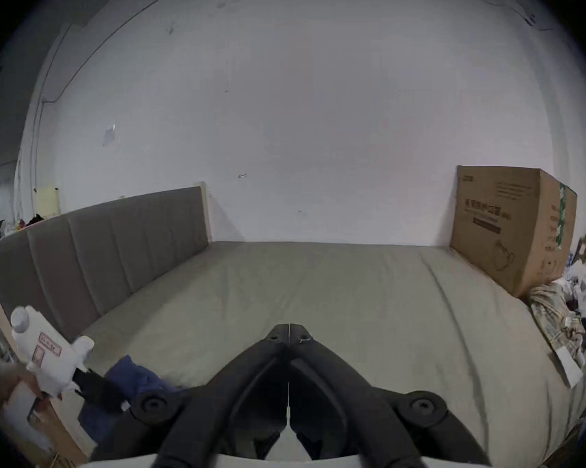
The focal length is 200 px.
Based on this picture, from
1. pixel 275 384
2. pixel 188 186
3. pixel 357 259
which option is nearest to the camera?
pixel 275 384

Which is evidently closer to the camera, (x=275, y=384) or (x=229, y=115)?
(x=275, y=384)

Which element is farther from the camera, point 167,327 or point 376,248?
point 376,248

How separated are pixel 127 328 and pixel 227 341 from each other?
32.5 centimetres

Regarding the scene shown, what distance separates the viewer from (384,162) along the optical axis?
0.916 metres

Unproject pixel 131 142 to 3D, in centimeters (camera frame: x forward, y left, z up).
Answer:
(111.2, 129.8, 76.5)

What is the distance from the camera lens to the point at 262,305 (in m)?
0.536

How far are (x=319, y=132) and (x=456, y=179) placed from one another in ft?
2.737

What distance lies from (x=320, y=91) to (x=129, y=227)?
1092 mm

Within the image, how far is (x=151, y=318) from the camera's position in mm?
443

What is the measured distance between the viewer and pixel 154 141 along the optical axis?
1085mm

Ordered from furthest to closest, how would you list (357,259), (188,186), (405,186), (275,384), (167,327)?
(188,186) → (405,186) → (357,259) → (167,327) → (275,384)

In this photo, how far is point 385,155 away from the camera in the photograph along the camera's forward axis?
2.968 feet

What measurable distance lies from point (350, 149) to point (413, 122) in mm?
407

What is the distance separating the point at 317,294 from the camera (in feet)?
1.916

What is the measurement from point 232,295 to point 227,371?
1.869 ft

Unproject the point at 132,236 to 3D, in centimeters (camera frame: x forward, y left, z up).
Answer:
(58.3, 61.2, -0.1)

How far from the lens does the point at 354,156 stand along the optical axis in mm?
937

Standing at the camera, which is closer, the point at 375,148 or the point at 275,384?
the point at 275,384

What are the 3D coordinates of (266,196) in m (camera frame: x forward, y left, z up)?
(1.075, 0.150, 0.211)

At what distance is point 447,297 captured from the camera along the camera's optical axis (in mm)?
490

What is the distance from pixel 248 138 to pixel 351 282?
904 mm

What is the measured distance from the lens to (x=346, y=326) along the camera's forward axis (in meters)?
0.438
